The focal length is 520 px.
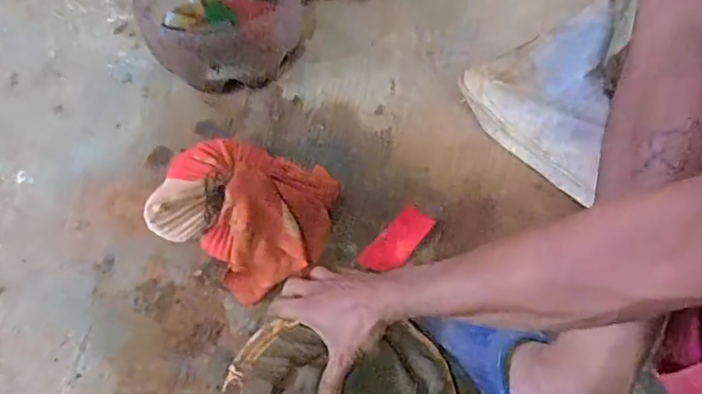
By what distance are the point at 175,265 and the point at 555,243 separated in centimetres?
46.5

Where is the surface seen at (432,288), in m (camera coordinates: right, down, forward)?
(0.069, 0.078, 0.443)

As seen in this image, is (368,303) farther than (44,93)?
No

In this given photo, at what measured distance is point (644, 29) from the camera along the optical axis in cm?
39.9

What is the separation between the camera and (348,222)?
68.0 centimetres

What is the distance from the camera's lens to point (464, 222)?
68.3cm

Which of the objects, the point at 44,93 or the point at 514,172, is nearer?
the point at 514,172

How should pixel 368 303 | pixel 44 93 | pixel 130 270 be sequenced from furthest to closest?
pixel 44 93, pixel 130 270, pixel 368 303

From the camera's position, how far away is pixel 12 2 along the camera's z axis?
939 mm

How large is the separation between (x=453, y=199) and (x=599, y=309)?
0.34 m

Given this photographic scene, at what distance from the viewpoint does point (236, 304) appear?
624 mm

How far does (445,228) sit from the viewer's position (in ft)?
2.23

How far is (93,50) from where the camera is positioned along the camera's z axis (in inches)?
34.71

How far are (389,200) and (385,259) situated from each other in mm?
86

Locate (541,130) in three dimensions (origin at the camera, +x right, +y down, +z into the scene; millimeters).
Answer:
(277, -97, 752)

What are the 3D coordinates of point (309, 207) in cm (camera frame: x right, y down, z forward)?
(-5.4, 1.4, 66.6)

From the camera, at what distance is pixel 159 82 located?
0.82 meters

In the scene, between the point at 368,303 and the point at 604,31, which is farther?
the point at 604,31

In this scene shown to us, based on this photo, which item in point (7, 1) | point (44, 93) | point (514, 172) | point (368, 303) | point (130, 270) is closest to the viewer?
point (368, 303)

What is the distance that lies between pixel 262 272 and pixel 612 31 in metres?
0.70

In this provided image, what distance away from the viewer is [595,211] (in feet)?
1.19

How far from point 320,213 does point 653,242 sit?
415 mm

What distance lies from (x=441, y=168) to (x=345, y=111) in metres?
0.18
